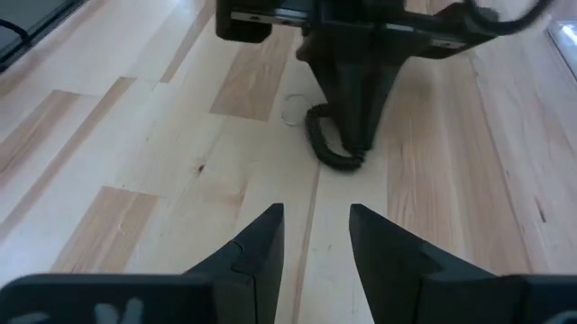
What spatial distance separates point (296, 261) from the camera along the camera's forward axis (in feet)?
0.52

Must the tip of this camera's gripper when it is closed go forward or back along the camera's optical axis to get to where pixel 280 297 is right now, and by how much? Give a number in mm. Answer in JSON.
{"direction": "forward", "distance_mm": 37}

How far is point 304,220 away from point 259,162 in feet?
0.16

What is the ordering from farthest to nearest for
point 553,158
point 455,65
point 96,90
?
point 455,65, point 96,90, point 553,158

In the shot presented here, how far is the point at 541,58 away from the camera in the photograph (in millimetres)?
264

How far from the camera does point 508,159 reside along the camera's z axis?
19.8cm

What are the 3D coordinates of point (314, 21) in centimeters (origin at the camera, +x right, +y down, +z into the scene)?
(1.5, -8.6, 17.7)

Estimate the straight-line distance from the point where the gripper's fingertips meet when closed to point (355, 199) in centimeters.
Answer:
7.6

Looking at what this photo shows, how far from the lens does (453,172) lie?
7.52 inches

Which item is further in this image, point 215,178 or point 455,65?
point 455,65

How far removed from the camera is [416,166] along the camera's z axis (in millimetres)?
193

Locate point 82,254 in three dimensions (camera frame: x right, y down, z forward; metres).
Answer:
(-0.112, 0.049, 0.157)

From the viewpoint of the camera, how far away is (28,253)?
0.16 meters

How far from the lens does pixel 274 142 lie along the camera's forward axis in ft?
0.67

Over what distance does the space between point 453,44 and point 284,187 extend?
0.15 meters

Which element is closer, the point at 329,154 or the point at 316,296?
the point at 316,296

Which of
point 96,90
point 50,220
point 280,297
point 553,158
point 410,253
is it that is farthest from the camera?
point 96,90

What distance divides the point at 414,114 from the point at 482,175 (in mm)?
63

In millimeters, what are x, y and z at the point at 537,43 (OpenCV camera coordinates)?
(237, -115, 277)

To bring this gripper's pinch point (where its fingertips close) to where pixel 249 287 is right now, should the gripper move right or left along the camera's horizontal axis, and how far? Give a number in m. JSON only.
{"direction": "left", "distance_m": 0.018}

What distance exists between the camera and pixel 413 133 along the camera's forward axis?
210 mm

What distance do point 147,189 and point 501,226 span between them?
0.699 feet

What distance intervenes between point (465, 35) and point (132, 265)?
249 millimetres

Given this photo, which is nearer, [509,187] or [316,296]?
[316,296]

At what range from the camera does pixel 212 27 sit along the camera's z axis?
0.929 ft

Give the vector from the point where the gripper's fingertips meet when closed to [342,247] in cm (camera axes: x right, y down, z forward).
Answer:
(1.9, 2.7, 5.3)

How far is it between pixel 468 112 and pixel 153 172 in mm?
231
